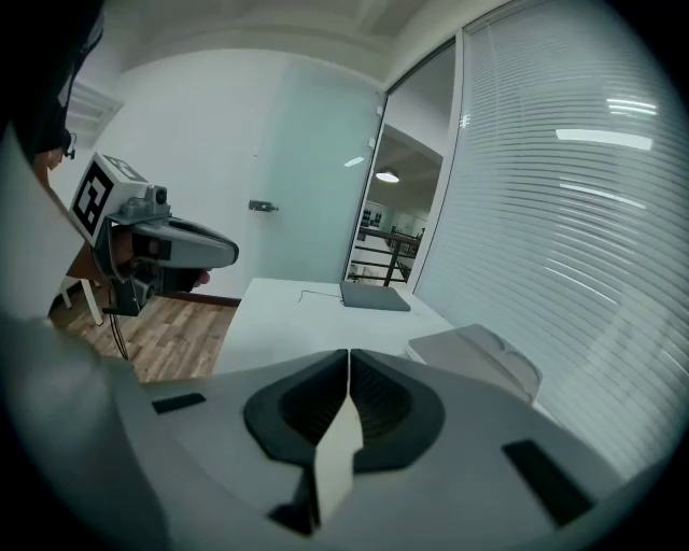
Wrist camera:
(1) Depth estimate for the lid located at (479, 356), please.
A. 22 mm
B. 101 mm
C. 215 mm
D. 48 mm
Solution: C. 215 mm
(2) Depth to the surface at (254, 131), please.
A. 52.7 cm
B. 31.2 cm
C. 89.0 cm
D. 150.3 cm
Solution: C. 89.0 cm
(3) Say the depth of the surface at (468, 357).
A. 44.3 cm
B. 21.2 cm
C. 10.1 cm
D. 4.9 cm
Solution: B. 21.2 cm
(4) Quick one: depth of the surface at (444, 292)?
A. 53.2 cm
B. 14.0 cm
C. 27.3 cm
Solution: A. 53.2 cm
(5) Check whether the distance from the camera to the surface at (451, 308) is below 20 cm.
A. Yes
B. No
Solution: B. No
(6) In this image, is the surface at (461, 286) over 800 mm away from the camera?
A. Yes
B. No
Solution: B. No
